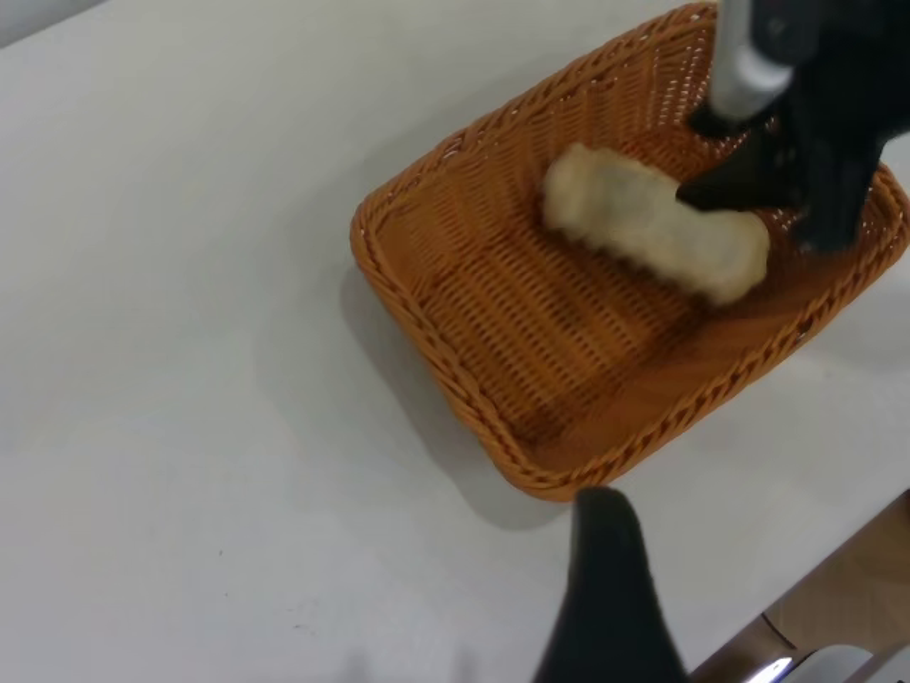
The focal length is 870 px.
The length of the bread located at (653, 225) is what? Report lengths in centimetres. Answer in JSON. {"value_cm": 14.3}
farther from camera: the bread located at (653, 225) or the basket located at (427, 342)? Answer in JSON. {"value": "bread"}
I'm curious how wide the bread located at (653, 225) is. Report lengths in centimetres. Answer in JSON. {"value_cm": 5.5}
